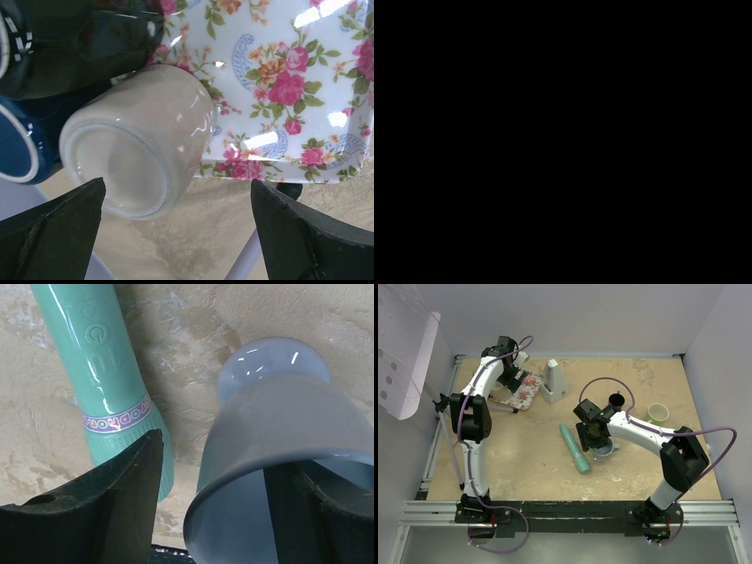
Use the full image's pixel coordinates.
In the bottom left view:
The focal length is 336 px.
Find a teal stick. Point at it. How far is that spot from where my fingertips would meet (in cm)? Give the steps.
Where the fingertips would meet: at (210, 456), depth ≈ 14.8 cm
Teal stick: at (86, 338), depth ≈ 14.3 cm
Ahead = object depth - fingertip depth = 14.3 - 14.8 = -0.5 cm
Right of the fingertips ≈ -5.3 cm
Down from the fingertips ≈ -5.1 cm
Straight-line distance = sqrt(ahead^2 + right^2 + down^2) = sqrt((-0.5)^2 + (-5.3)^2 + (-5.1)^2) = 7.4 cm
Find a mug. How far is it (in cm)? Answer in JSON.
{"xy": [290, 415], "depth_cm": 12.6}
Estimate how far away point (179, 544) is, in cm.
29.5
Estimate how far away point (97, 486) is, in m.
0.085
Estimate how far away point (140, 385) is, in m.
0.171
